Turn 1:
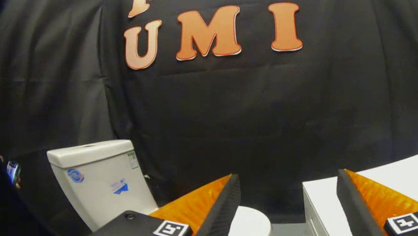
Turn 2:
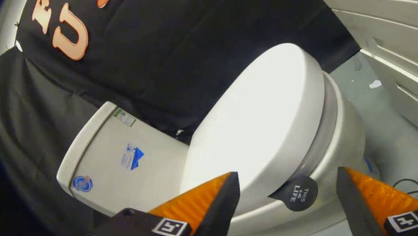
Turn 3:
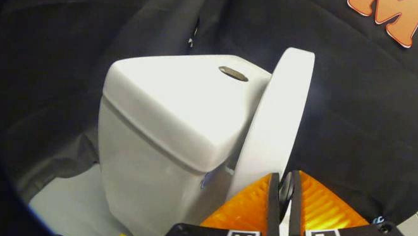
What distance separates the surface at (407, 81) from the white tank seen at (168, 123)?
45.5 in
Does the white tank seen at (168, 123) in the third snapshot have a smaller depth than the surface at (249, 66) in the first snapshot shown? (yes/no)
yes
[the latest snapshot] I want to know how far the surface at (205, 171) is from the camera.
6.2 in
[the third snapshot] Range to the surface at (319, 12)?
31.3 in
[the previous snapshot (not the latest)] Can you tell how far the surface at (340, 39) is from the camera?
38.0 in
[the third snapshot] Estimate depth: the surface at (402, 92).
27.1 in
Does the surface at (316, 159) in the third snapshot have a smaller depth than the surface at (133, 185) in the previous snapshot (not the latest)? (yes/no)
no
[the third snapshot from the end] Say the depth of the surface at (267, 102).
46.1 in
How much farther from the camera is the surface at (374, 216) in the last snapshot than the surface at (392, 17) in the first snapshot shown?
11.8 in
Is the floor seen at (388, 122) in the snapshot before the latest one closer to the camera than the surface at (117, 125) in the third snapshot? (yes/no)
no
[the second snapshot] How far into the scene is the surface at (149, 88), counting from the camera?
55.6 in
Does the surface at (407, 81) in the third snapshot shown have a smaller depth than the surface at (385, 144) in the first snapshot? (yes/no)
yes
